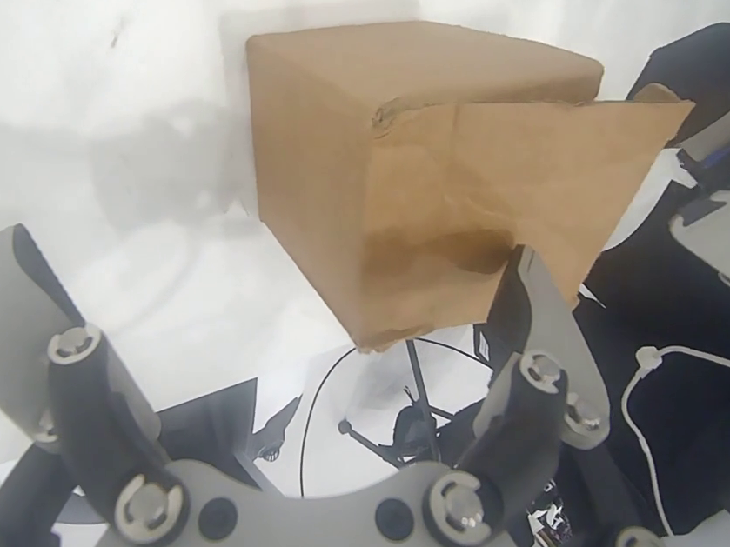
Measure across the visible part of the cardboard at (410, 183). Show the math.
Real span ≈ 12.6 cm
Opposite edges: (258, 196), (651, 163)
Span in the image = √((651 − 258)² + (196 − 163)²) = 394 px
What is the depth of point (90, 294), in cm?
16.9
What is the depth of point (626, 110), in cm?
10.0
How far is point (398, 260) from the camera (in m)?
0.109
